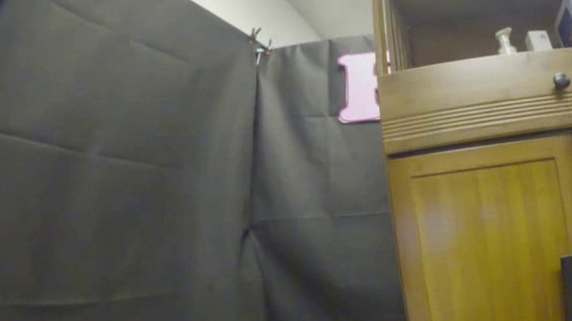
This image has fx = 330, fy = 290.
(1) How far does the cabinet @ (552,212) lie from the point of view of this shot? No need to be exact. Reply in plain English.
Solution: The distance from the camera to the cabinet @ (552,212) is 37 centimeters.
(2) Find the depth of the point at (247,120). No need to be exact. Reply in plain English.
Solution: The image puts the point at (247,120) at a depth of 137 centimeters.
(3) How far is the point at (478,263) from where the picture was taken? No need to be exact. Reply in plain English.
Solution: The image puts the point at (478,263) at a depth of 42 centimeters.
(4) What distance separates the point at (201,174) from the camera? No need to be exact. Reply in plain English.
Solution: The distance between the lens and the point at (201,174) is 110 centimeters.
